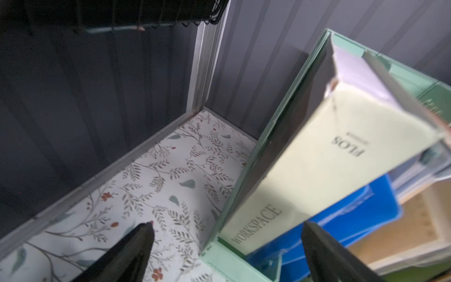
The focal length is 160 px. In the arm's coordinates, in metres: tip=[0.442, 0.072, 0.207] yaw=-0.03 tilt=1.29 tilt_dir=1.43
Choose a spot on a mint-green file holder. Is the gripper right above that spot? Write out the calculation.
Mint-green file holder: at (215, 248)
Going straight down, the gripper lands at: (179, 277)
Error right in the image ≈ 0.025 m
Error up in the image ≈ 0.018 m
Image right, in the arm's axes = (cos(yaw), sin(yaw)) = (cos(-0.03), sin(-0.03)) = (1.000, -0.030)
Image up, in the arm's axes = (-sin(yaw), cos(yaw)) = (0.030, 1.000)
Move = error right × image right + error up × image up = 0.025 × (1.000, -0.030) + 0.018 × (0.030, 1.000) = (0.026, 0.017) m
New position = tip + move = (0.442, 0.072) + (0.026, 0.017) = (0.468, 0.089) m
Distance to move = √(0.026² + 0.017²) = 0.031 m
Lined up (within 0.02 m)? 0.031 ≥ 0.02, so no
